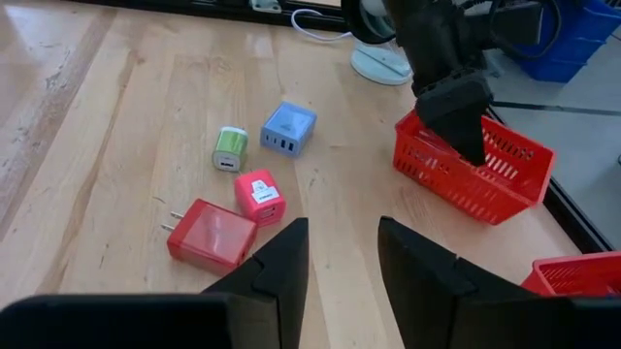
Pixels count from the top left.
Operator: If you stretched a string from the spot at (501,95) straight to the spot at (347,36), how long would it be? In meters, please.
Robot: 2.262 meters.
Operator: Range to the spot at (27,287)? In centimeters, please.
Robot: 21.1 centimeters.
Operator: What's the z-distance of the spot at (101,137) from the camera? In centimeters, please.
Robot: 30.7 centimeters.
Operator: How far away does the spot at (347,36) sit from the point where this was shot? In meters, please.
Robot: 0.561 meters.
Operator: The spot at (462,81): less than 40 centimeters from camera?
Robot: Yes.
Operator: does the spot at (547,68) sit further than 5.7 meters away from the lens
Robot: No.
